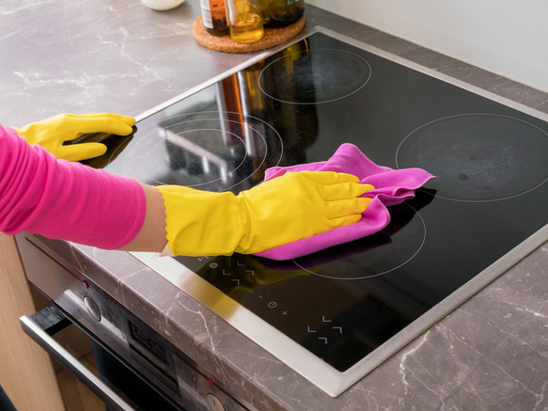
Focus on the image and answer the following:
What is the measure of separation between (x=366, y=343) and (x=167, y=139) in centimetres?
57

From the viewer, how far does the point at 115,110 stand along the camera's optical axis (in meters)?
1.31

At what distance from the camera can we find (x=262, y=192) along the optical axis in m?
0.99

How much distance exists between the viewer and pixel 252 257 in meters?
0.98

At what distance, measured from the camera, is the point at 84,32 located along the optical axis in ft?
5.14

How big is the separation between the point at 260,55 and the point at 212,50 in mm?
110

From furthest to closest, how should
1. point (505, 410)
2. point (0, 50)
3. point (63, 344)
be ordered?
point (0, 50) > point (63, 344) > point (505, 410)

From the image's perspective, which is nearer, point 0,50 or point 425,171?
point 425,171

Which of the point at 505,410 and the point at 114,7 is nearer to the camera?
the point at 505,410

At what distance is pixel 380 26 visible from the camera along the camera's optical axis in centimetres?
146

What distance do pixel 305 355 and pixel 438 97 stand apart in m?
0.62

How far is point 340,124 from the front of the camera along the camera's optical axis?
1.22 m

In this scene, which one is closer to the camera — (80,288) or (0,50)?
(80,288)

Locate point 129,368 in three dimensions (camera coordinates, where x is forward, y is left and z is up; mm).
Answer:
(1121, 227, -255)

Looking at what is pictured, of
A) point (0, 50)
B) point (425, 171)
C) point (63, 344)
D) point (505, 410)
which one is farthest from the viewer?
point (0, 50)

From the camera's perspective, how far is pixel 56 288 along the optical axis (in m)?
1.21

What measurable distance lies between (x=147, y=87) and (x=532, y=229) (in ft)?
2.53

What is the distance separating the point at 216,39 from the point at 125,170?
0.42m

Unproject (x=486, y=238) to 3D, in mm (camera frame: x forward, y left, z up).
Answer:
(952, -290, -45)

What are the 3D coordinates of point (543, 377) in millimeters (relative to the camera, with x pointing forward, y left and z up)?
(768, -298, -190)

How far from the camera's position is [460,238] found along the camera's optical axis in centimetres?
96

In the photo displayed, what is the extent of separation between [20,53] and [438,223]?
39.0 inches

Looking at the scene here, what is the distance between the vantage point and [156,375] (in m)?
1.05
